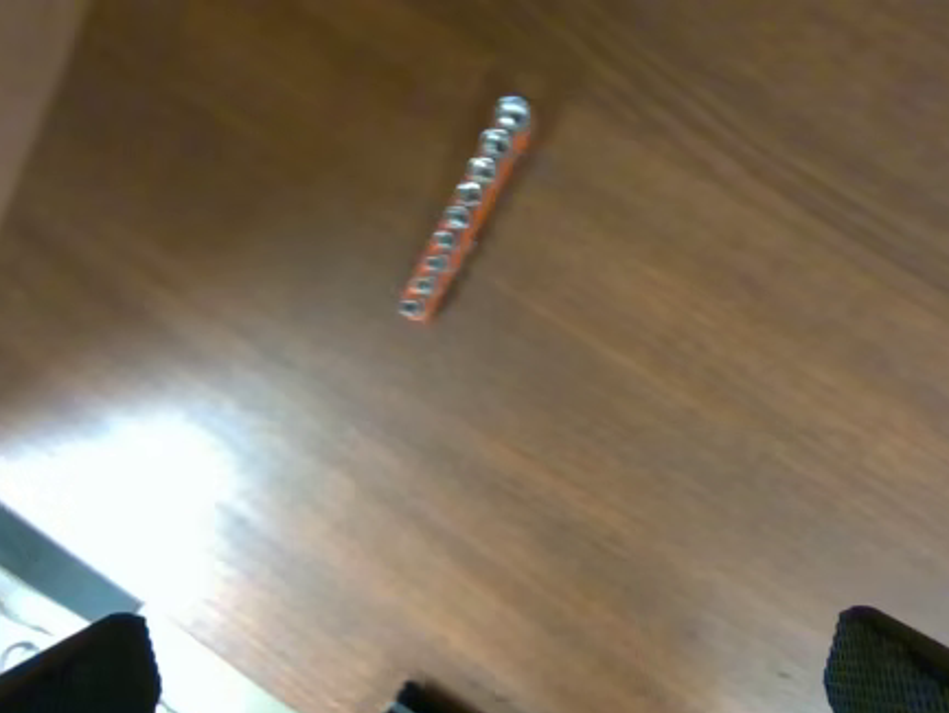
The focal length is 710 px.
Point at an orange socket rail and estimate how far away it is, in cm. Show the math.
Location: (502, 145)
Edges: (409, 319), (525, 100)
Size in pixels = sqrt((525 - 409)^2 + (319 - 100)^2) = 248 px
Real size ≈ 12.2 cm
Distance from the camera = focal length * real size / size in pixels = 710 * 12.2 / 248 = 34.9 cm
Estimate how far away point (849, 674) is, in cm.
9.1
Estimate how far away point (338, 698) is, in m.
0.419
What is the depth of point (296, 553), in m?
0.414
